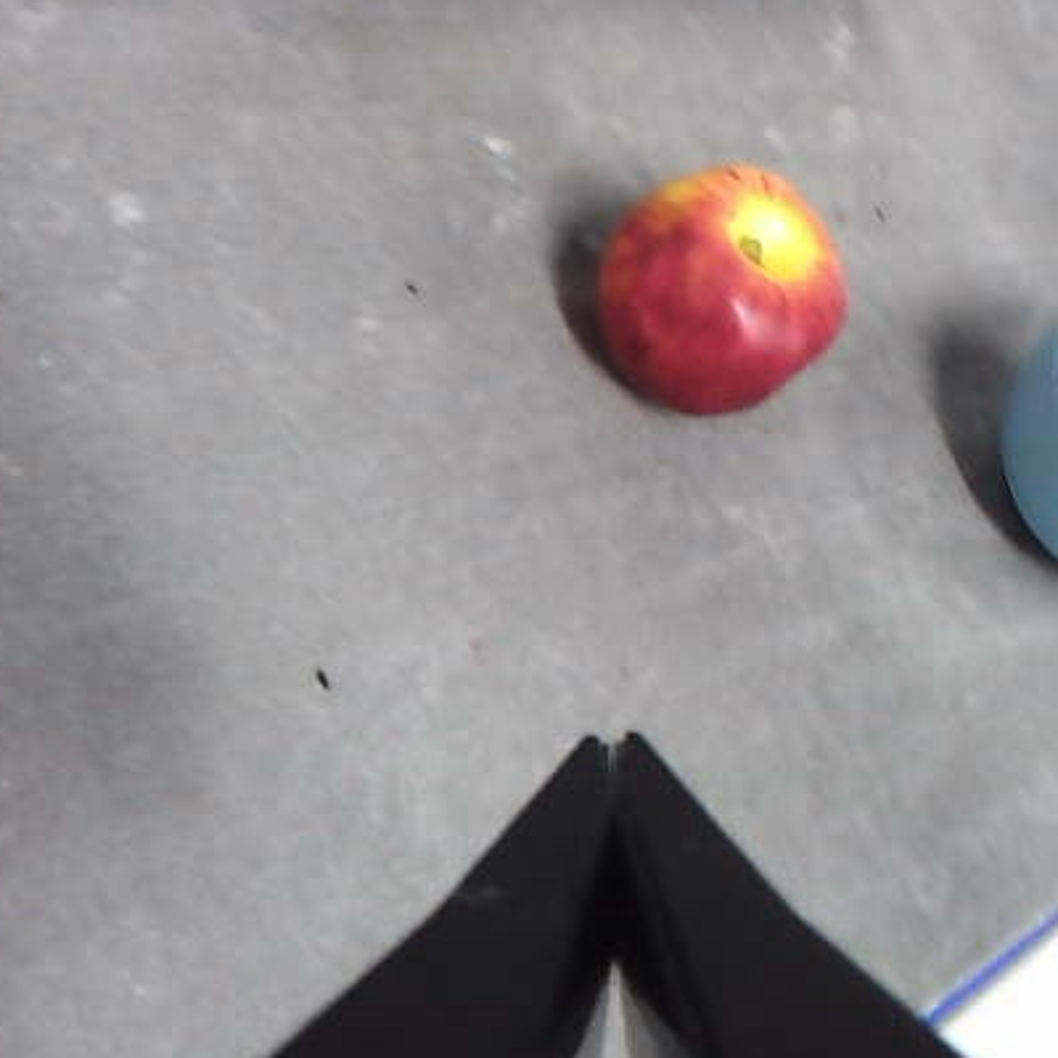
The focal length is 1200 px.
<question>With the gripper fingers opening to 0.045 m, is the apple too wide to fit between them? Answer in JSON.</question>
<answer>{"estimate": true}</answer>
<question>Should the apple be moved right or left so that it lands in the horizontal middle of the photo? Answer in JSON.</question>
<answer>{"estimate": "left"}</answer>
